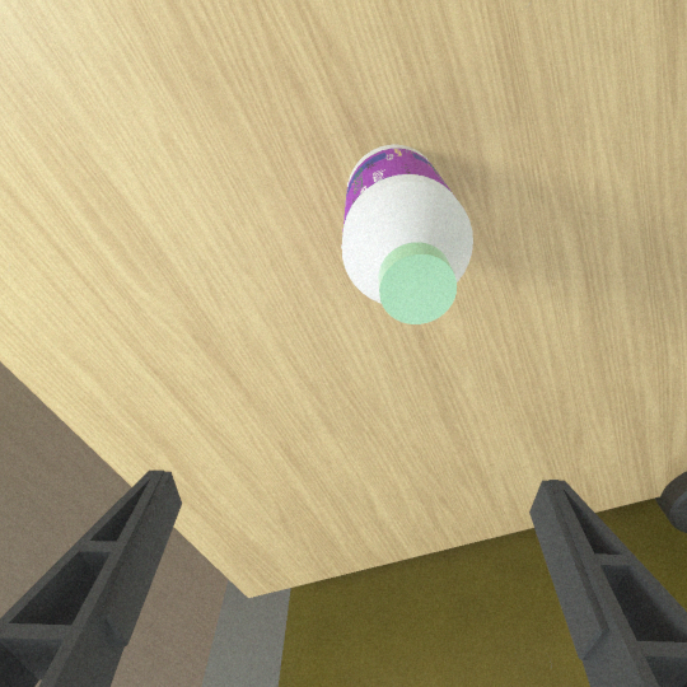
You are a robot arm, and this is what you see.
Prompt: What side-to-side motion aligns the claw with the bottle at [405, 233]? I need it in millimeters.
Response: 18mm right.

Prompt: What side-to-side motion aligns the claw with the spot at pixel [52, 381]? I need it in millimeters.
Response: 265mm left.

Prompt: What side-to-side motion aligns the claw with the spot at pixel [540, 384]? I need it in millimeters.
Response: 155mm right.

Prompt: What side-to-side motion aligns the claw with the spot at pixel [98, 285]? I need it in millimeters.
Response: 198mm left.

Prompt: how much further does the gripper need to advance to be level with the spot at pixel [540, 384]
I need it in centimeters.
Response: 22.5cm.

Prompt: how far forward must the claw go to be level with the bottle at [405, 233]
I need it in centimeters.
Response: 10.5cm.

